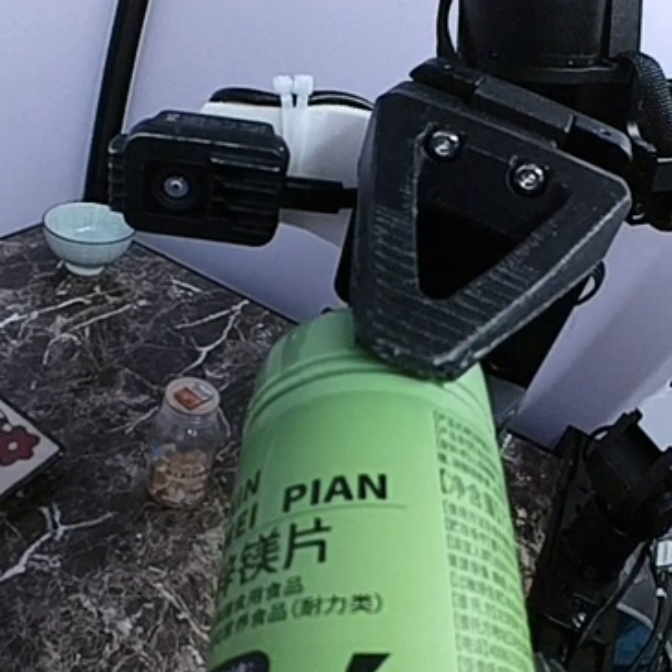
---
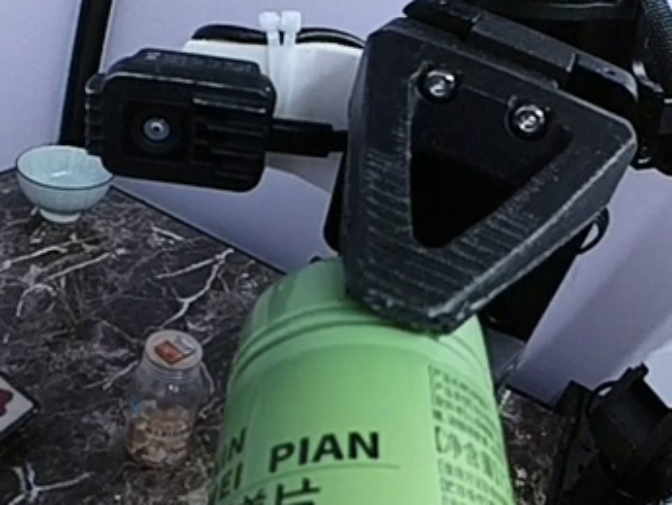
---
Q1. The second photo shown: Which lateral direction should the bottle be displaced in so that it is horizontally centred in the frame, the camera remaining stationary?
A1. Right

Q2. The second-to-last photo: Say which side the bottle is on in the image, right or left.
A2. Left

